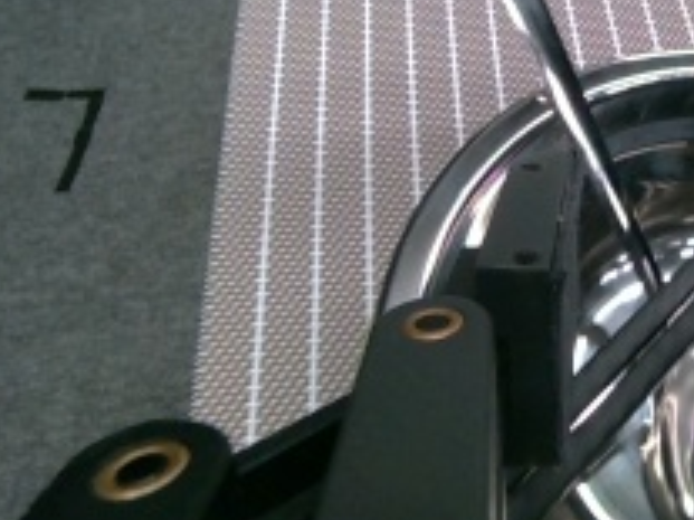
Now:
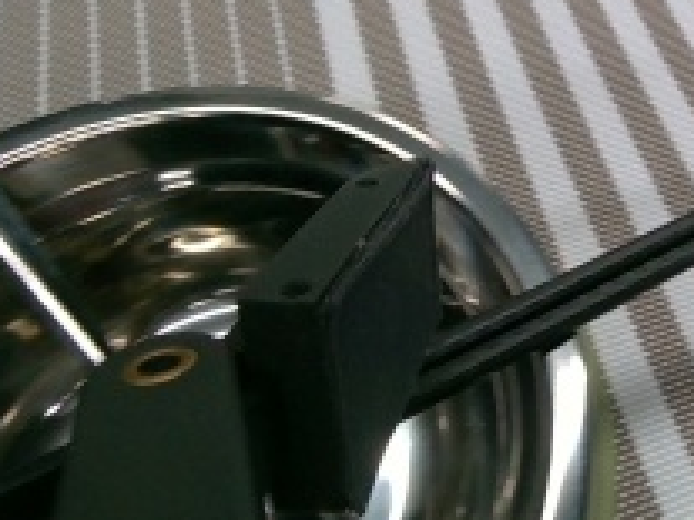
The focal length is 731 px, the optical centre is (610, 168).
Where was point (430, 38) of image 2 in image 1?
out of view
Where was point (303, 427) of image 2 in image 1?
on the gripper
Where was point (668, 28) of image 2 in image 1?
out of view
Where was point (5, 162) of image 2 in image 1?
[600, 91]
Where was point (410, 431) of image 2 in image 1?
out of view
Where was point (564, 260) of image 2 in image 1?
out of view
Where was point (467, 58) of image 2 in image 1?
out of view
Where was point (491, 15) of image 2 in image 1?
out of view
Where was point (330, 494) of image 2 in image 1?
on the gripper
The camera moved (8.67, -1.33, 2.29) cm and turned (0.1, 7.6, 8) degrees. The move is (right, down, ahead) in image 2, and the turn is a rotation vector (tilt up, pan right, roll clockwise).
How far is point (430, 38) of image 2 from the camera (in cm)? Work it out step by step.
Same point in image 1: out of view, so can't triangulate
Estimated depth: about 23.1 cm
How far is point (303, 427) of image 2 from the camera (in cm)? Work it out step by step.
Same point in image 1: it moves with the camera, so can't triangulate
Estimated depth: about 6.9 cm
